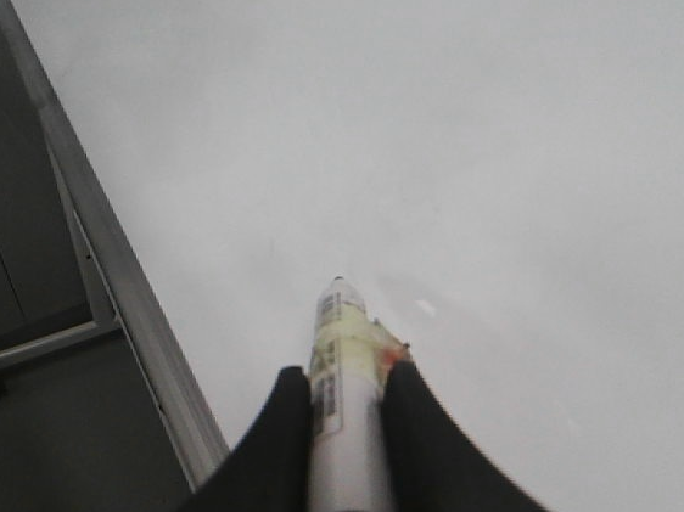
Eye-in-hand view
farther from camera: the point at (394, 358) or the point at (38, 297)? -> The point at (38, 297)
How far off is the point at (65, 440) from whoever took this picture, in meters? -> Around 1.142 m
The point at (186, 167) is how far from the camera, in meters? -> Around 0.324 m
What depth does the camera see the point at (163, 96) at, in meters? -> Around 0.358 m
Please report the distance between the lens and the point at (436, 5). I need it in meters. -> Around 0.267 m
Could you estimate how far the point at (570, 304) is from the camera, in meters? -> Around 0.198 m
